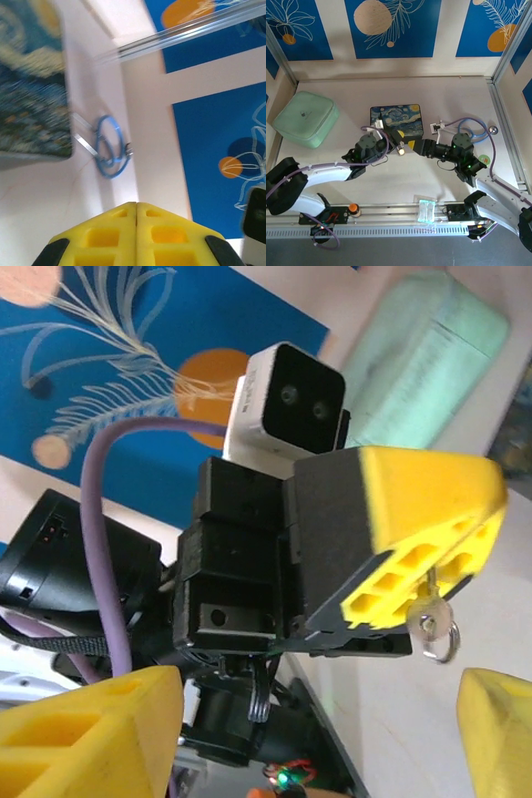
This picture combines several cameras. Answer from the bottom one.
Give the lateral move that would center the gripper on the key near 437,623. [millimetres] 36 mm to the right.
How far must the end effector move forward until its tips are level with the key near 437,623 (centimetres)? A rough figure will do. 4 cm.
